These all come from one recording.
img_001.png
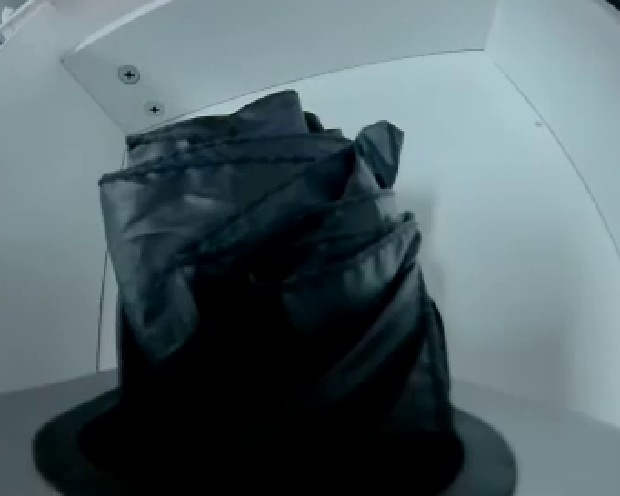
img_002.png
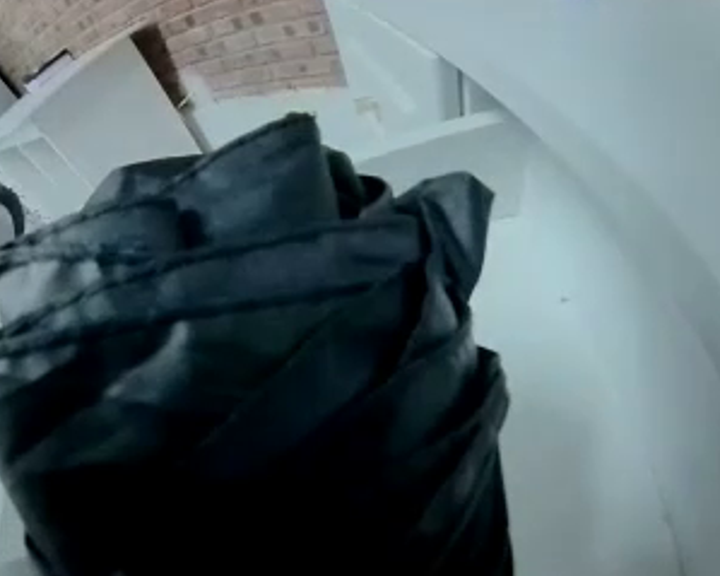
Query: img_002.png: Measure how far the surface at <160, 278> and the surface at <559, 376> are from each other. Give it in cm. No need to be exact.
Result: 21
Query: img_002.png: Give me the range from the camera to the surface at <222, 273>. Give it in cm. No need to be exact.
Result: 8
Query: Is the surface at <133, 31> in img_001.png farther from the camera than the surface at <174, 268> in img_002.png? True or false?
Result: True.
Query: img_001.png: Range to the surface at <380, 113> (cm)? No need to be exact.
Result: 16
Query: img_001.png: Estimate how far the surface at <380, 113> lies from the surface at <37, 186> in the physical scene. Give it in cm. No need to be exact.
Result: 20
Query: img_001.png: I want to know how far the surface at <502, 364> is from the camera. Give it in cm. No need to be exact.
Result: 10
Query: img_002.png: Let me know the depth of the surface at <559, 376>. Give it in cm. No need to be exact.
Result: 20
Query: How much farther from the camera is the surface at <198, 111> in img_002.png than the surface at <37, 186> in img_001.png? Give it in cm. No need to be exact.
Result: 125
